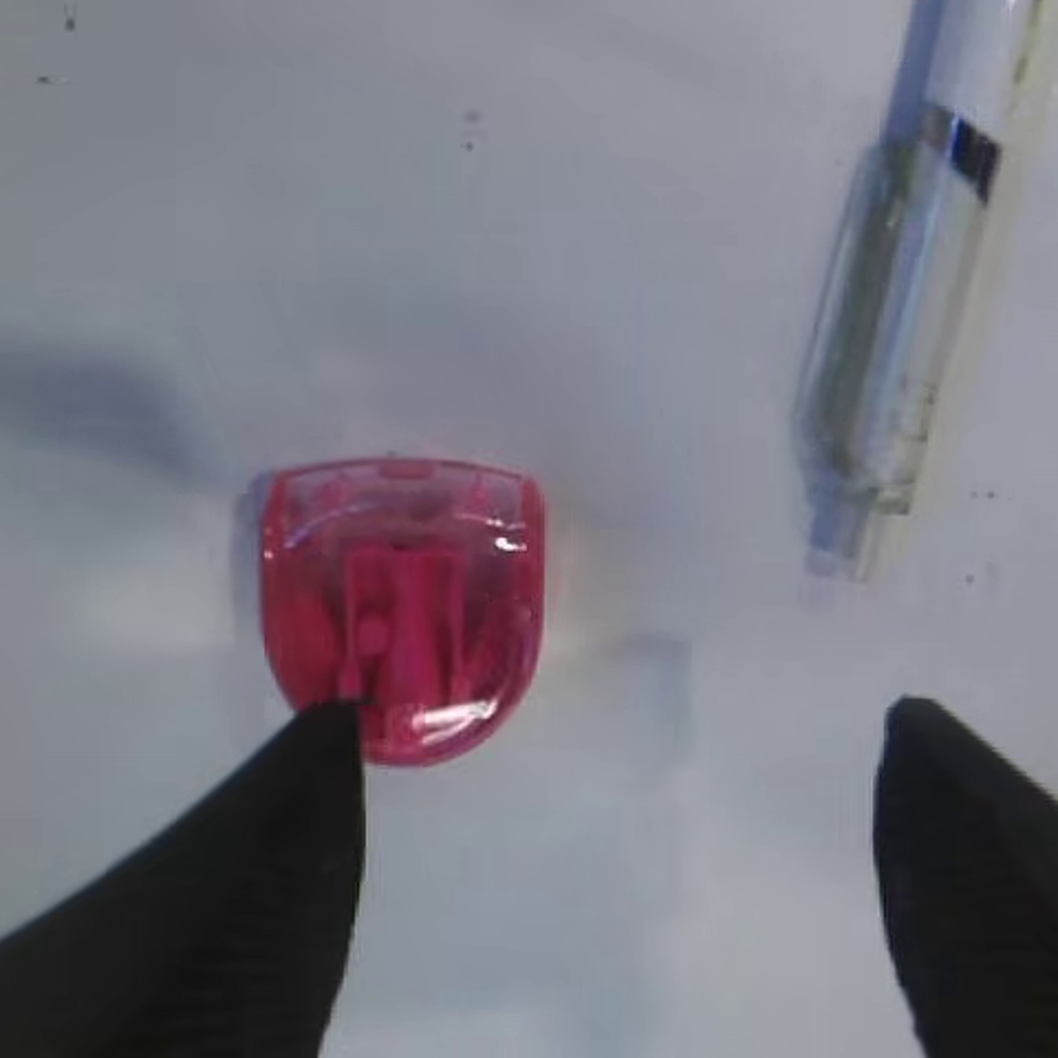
### What distance is the pink pencil sharpener from the camera at?
a: 0.263 m
b: 0.141 m
c: 0.490 m
b: 0.141 m

### 0.02 m of clearance, enough for the pink pencil sharpener?
a: No
b: Yes
a: No

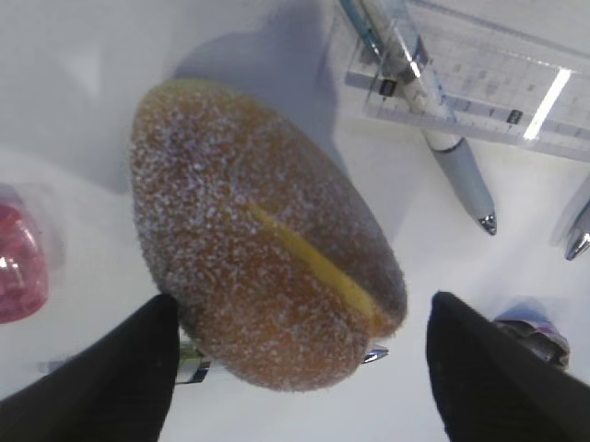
### What distance is the bread from the camera at?
a: 0.103 m
b: 0.160 m
c: 0.383 m
d: 0.247 m
a: 0.103 m

### 0.03 m of clearance, enough for the bread?
a: Yes
b: No
b: No

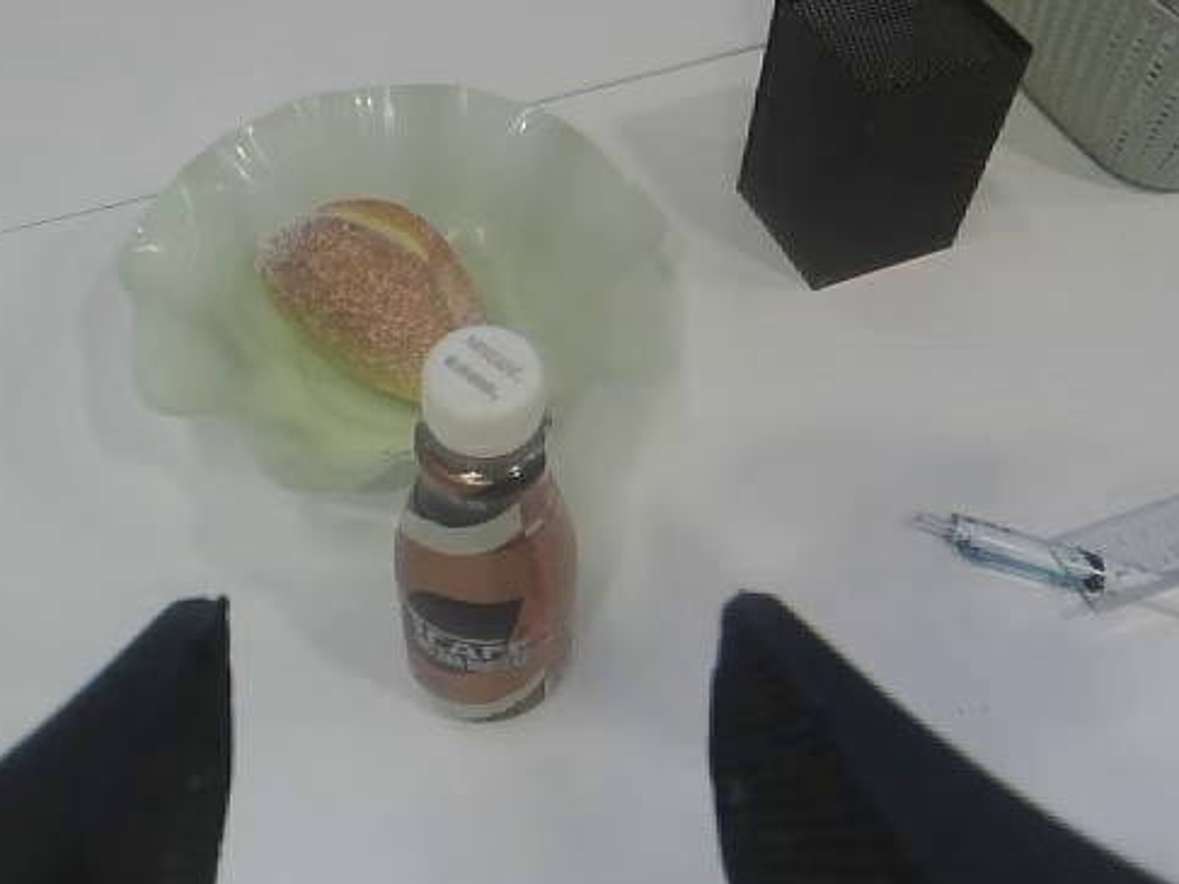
### What distance is the coffee from the camera at?
a: 0.330 m
b: 0.574 m
a: 0.330 m

### 0.03 m of clearance, enough for the coffee?
a: No
b: Yes
a: No

